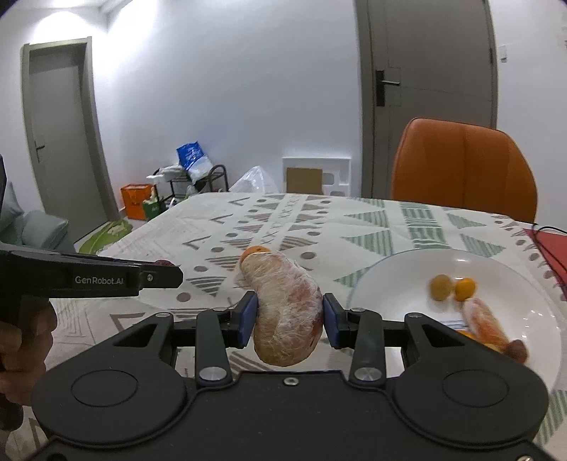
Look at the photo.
is the peeled pomelo segment at [285, 305] behind the white plate at [390, 280] depth-wise
Write 1 for yes and 0 for no.
=> 0
Work out how far the peeled pomelo segment at [285, 305] is from the spot at pixel [457, 185].
=> Around 0.72 m, point to point.
How long would a straight line from the white plate at [390, 280] to the spot at pixel [179, 162] be?
=> I'd say 2.03 m.
Need to know the nearer one: the spot at pixel [269, 72] or the spot at pixel [159, 202].
=> Closer: the spot at pixel [269, 72]
The spot at pixel [181, 409] vs the spot at pixel [215, 157]: is the first one nearer the camera? Write 1 for yes and 0 for no.
=> 1
